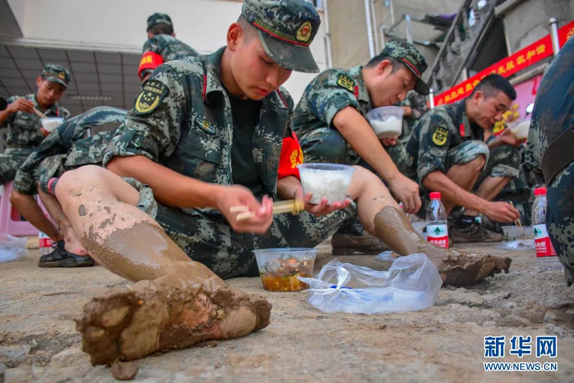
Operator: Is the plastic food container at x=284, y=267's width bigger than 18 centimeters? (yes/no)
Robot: No
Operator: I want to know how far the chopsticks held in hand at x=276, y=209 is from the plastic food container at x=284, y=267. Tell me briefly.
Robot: Estimated: 20.4 centimeters.
